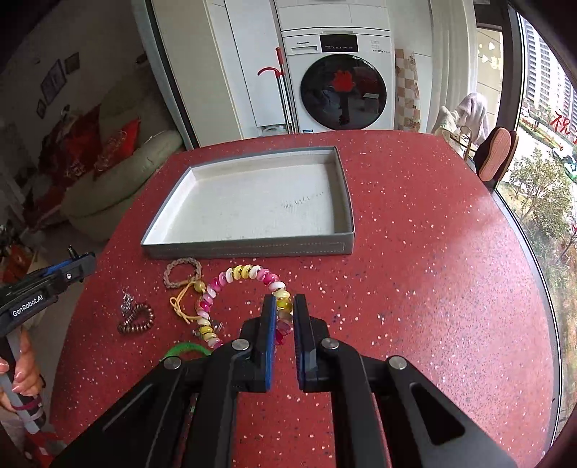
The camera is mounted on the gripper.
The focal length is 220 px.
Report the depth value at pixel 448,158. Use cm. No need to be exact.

35cm.

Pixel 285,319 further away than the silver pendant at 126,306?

No

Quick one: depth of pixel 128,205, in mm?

Roughly 977mm from the viewpoint.

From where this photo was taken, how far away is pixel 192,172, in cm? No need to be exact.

It's roughly 42cm from the lens.

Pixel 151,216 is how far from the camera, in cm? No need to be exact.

Estimated at 39cm.

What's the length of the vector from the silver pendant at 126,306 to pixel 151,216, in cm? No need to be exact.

About 21cm.

